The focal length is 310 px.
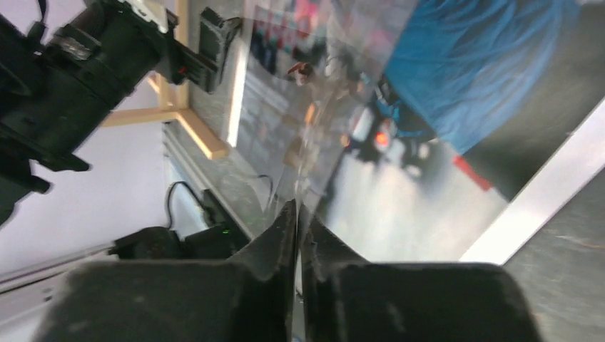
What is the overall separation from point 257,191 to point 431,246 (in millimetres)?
220

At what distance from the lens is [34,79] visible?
0.188 meters

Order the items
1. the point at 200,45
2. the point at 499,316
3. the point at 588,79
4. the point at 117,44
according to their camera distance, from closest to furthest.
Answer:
the point at 499,316, the point at 588,79, the point at 117,44, the point at 200,45

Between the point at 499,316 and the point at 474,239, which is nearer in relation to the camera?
the point at 499,316

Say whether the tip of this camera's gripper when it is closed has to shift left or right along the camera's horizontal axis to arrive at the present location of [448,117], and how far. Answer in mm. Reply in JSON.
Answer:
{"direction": "right", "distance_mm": 84}

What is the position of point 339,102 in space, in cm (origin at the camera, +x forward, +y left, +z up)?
(23.2, -2.9, 5.2)

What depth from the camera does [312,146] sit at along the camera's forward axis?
268 millimetres

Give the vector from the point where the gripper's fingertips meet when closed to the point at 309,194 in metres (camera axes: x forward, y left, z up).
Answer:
(0.137, -0.010, -0.004)

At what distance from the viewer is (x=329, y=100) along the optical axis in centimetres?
23.9

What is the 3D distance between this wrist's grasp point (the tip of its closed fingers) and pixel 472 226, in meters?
0.103

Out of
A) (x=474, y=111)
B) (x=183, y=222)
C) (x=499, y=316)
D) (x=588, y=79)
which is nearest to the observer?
(x=499, y=316)

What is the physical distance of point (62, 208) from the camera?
1.930 ft

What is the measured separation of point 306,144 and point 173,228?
0.562 meters

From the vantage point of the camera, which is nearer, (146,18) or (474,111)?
(474,111)

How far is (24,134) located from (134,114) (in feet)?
0.887

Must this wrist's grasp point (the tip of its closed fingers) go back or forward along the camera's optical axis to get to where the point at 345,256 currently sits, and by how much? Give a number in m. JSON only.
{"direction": "back", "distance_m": 0.069}

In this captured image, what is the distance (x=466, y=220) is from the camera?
0.577 ft

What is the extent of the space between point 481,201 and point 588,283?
2.18 inches

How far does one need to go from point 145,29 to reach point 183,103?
0.270 meters

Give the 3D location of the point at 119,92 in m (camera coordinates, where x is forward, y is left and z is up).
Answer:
(0.224, 0.133, 0.058)

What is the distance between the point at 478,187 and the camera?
0.167 m

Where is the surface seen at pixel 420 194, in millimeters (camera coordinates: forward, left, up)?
(196, -76, -14)

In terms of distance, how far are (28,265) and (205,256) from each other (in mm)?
457

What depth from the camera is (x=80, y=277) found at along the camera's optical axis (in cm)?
3.3

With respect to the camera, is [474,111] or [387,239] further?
[387,239]

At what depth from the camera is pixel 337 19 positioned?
217 mm

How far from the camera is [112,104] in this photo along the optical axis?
225 mm
